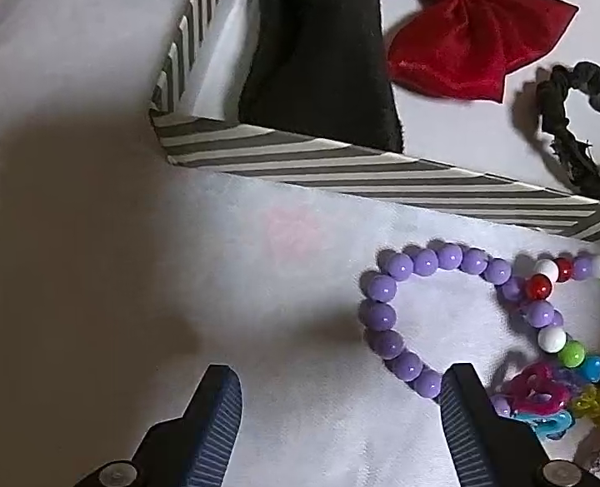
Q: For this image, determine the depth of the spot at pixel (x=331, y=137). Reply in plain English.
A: The camera's distance to the spot at pixel (x=331, y=137) comes out to 15cm.
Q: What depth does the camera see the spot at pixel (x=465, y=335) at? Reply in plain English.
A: The range from the camera to the spot at pixel (x=465, y=335) is 17cm.
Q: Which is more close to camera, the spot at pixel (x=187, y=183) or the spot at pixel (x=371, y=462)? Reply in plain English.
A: Comparing how far the spot at pixel (x=187, y=183) and the spot at pixel (x=371, y=462) are from the camera, the nearer is the spot at pixel (x=371, y=462).
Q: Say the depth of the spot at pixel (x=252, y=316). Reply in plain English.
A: The distance from the camera to the spot at pixel (x=252, y=316) is 17cm.
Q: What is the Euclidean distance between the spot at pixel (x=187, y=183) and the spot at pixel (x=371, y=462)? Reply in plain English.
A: The spot at pixel (x=187, y=183) and the spot at pixel (x=371, y=462) sit about 11cm from each other.
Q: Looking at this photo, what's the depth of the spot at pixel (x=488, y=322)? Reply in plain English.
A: From where the picture was taken, the spot at pixel (x=488, y=322) is about 17cm away.
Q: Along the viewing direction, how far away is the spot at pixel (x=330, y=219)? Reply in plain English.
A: The scene depth at the spot at pixel (x=330, y=219) is 18cm.
